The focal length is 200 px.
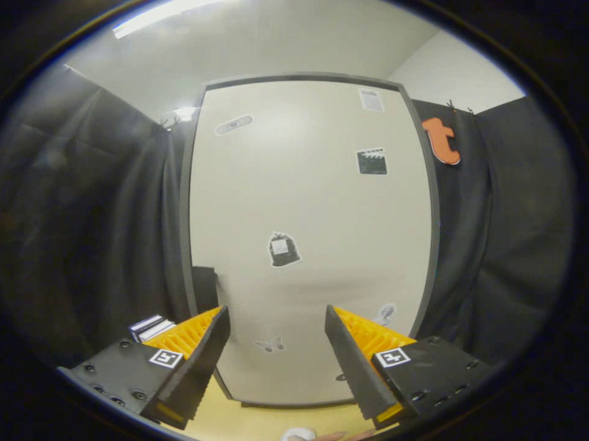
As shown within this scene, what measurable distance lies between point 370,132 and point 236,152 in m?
0.197

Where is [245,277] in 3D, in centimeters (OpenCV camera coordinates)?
(-6.7, 8.9, 25.9)

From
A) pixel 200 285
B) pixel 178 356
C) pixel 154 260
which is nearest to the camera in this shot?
pixel 178 356

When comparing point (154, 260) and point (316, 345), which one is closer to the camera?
point (316, 345)

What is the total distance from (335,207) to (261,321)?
0.706ft

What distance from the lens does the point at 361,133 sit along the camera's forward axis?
10.05 inches

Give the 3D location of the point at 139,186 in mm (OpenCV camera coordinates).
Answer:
(-720, -194, 726)

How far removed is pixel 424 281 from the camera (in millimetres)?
250

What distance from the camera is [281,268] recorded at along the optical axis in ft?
0.843

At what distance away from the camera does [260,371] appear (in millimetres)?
263

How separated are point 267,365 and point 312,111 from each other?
0.487m

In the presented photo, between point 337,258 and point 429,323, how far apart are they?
107.8cm

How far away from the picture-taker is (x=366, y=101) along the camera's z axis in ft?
0.841

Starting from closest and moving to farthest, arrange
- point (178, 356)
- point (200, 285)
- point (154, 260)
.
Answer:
point (178, 356) → point (200, 285) → point (154, 260)

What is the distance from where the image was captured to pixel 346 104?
0.843 feet

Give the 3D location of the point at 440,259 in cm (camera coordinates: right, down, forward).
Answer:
(73.5, 21.2, 79.7)

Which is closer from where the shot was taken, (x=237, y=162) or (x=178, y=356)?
(x=178, y=356)

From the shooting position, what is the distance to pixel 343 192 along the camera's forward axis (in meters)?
0.255

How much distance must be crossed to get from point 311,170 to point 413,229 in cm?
17.2

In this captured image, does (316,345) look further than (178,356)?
Yes

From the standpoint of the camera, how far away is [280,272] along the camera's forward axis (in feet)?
0.844

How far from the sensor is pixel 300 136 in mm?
258

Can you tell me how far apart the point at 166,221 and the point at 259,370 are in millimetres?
912
